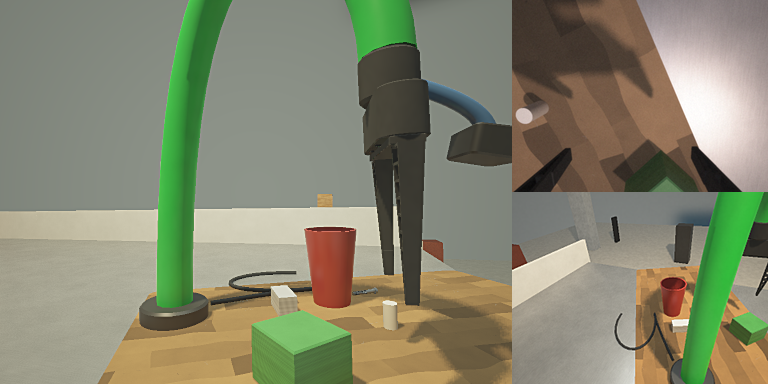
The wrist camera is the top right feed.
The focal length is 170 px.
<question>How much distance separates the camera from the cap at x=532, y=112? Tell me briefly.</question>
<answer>6.3 inches, roughly.</answer>
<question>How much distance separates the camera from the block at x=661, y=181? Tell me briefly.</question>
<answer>6.0 inches, roughly.</answer>
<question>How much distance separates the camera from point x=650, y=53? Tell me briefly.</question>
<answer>6.9 inches, roughly.</answer>
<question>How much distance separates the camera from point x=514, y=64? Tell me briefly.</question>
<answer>7.0 inches, roughly.</answer>
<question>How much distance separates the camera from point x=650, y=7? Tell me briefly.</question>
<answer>6.5 inches, roughly.</answer>
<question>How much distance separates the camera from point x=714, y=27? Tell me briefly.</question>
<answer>6.6 inches, roughly.</answer>
